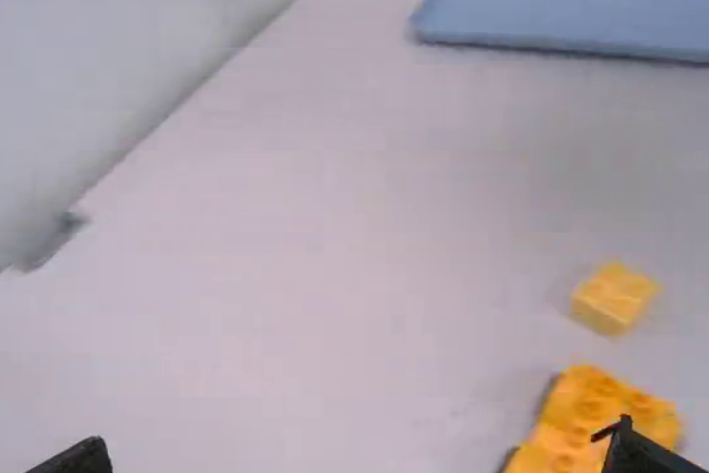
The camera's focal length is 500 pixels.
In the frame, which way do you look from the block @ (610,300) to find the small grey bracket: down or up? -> Up.
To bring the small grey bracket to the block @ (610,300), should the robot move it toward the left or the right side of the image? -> Right.
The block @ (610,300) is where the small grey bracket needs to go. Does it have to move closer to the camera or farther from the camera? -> Closer.
